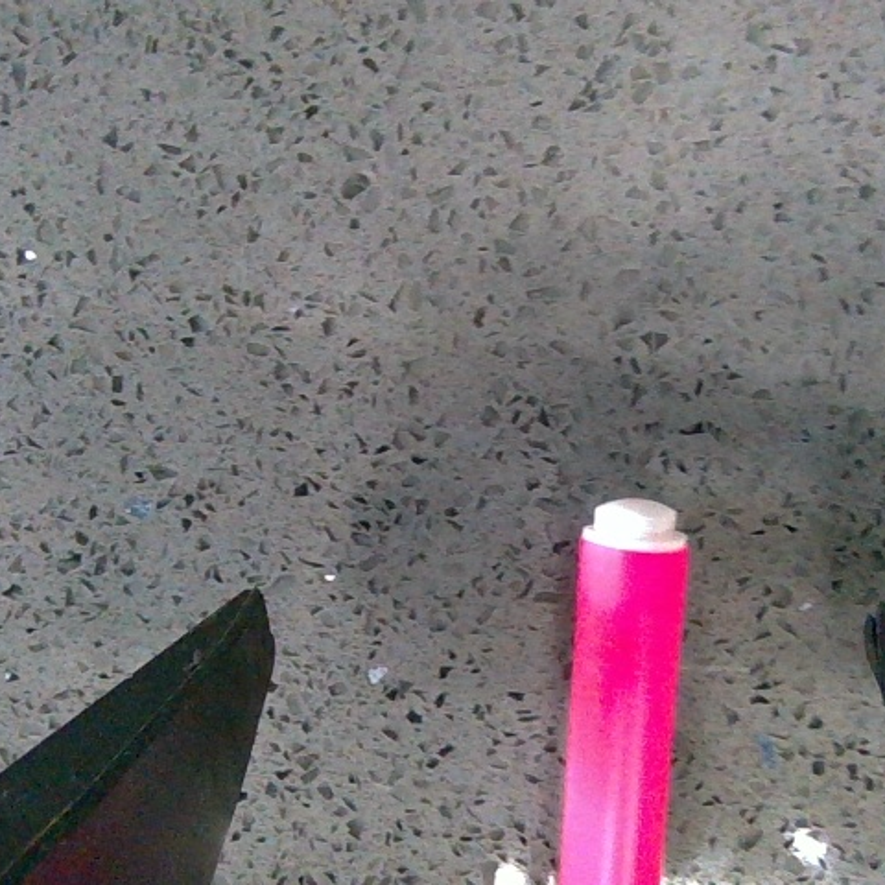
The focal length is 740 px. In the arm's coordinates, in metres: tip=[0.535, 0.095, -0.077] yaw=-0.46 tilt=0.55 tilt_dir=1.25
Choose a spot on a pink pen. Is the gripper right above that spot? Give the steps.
Pink pen: at (625, 701)
Going straight down, the gripper lands at: (556, 599)
Error right in the image ≈ 0.010 m
Error up in the image ≈ -0.012 m
Image right, in the arm's axes = (cos(yaw), sin(yaw)) = (cos(-0.46), sin(-0.46)) = (0.896, -0.444)
Image up, in the arm's axes = (-sin(yaw), cos(yaw)) = (0.444, 0.896)
Move = error right × image right + error up × image up = 0.010 × (0.896, -0.444) + (-0.012) × (0.444, 0.896) = (0.004, -0.015) m
New position = tip + move = (0.535, 0.095) + (0.004, -0.015) = (0.539, 0.080) m
Length of the move = √(0.004² + (-0.015)²) = 0.016 m
Lined up (within 0.02 m)? 0.016 < 0.02, so yes
